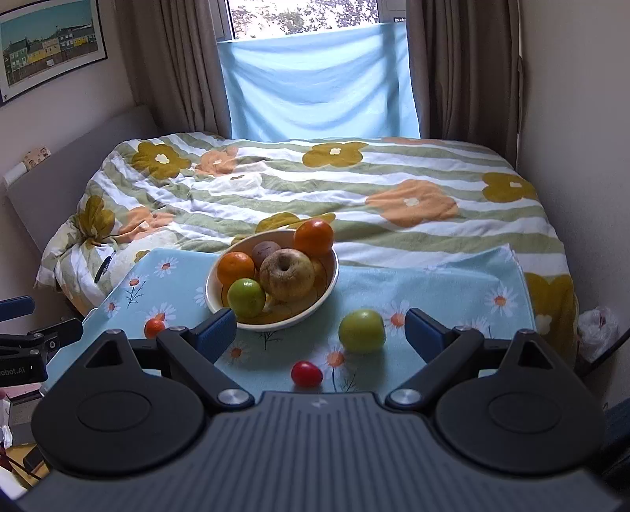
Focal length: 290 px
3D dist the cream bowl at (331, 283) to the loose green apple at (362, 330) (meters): 0.089
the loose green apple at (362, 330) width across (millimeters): 54
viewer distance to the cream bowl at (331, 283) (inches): 15.1
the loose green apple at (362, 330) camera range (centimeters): 31.1
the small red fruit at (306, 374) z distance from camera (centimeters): 30.0
